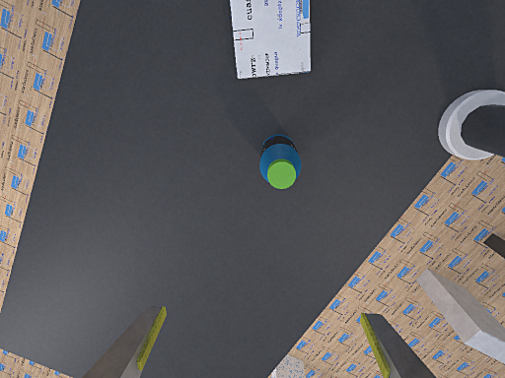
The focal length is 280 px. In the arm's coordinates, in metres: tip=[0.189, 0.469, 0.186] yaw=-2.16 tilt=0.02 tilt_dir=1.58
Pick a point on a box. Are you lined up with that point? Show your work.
Box: pixel (271, 36)
Going straight down, the gripper lands at: (266, 178)
Offset right in the image ≈ 0.005 m
Offset up in the image ≈ 0.157 m
Image right, in the arm's axes = (cos(yaw), sin(yaw)) = (cos(-2.16), sin(-2.16)) = (-0.556, -0.831)
Image up, in the arm's axes = (-sin(yaw), cos(yaw)) = (0.831, -0.556)
Move = offset right × image right + offset up × image up = 0.005 × (-0.556, -0.831) + 0.157 × (0.831, -0.556) = (0.128, -0.091) m
New position = tip + move = (0.189, 0.469) + (0.128, -0.091) = (0.317, 0.378) m
Distance to move = √(0.128² + (-0.091)²) = 0.157 m
Lined up (within 0.02 m)? 0.157 ≥ 0.02, so no
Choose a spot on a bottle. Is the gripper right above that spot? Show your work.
Bottle: pixel (280, 167)
Going straight down, the gripper lands at: (266, 178)
Offset right in the image ≈ 0.015 m
Offset up in the image ≈ 0.021 m
Image right, in the arm's axes = (cos(yaw), sin(yaw)) = (cos(-2.16), sin(-2.16)) = (-0.556, -0.831)
Image up, in the arm's axes = (-sin(yaw), cos(yaw)) = (0.831, -0.556)
Move = offset right × image right + offset up × image up = 0.015 × (-0.556, -0.831) + 0.021 × (0.831, -0.556) = (0.009, -0.024) m
New position = tip + move = (0.189, 0.469) + (0.009, -0.024) = (0.198, 0.445) m
Distance to move = √(0.009² + (-0.024)²) = 0.026 m
Lined up (within 0.02 m)? 0.026 ≥ 0.02, so no
